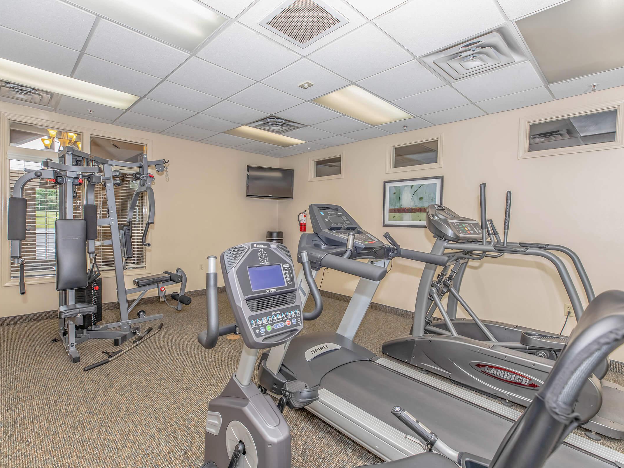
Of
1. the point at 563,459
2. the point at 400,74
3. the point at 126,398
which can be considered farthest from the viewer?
the point at 400,74

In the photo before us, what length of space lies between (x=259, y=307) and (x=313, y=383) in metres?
1.21

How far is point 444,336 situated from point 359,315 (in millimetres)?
781

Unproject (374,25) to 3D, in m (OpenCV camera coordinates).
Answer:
(0.43, -1.44, 2.16)

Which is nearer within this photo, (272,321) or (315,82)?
(272,321)

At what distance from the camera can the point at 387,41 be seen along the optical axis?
233 cm

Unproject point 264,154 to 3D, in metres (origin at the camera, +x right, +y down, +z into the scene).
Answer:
(-0.93, -1.59, 6.21)

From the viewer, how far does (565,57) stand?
2.53 metres

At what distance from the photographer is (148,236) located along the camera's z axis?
16.0 feet

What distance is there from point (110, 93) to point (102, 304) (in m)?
2.80

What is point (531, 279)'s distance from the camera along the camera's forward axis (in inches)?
136

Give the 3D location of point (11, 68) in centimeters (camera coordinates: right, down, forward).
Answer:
(-290, -160, 301)

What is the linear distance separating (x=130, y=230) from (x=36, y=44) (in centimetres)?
215

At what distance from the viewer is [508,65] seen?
8.68ft

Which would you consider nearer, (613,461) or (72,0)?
(613,461)

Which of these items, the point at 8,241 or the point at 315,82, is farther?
the point at 8,241

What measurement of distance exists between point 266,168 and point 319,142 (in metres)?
1.27

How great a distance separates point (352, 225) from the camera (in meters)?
2.60

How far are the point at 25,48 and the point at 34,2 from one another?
28.8 inches

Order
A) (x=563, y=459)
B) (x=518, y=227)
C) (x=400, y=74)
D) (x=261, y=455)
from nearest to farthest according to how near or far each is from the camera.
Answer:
(x=261, y=455) < (x=563, y=459) < (x=400, y=74) < (x=518, y=227)

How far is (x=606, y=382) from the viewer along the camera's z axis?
7.84ft

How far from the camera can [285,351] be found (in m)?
2.10

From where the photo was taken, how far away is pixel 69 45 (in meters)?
2.44
